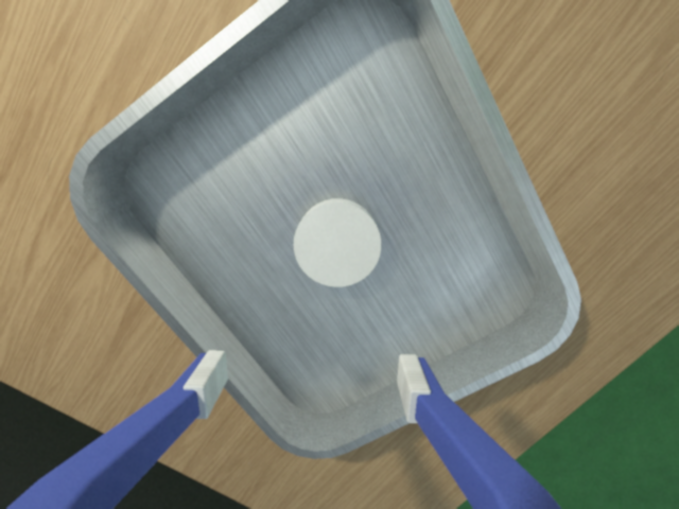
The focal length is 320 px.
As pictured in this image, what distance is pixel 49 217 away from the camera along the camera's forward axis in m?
0.230

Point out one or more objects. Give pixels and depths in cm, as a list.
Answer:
- tray (296, 145): 21.1 cm
- cap (337, 243): 21.1 cm

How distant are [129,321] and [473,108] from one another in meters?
0.288

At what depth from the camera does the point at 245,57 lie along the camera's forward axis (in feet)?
0.600

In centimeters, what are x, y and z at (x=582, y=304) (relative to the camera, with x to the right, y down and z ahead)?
(18.8, 3.9, 24.6)

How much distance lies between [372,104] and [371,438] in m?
0.235

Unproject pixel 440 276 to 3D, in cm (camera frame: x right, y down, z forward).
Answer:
(7.5, 1.6, 23.7)

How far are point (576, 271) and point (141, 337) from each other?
0.343 m

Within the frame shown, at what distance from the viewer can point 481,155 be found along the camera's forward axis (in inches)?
8.04

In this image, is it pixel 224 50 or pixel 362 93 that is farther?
pixel 362 93

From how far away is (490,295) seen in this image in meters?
0.241

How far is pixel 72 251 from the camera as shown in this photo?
0.781ft

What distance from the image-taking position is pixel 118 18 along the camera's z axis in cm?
19.3

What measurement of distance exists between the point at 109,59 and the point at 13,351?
24.8 cm

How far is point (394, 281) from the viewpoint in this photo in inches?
9.41

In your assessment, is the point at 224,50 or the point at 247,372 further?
the point at 247,372

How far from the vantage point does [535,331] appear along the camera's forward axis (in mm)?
226

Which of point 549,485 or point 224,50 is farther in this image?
point 549,485
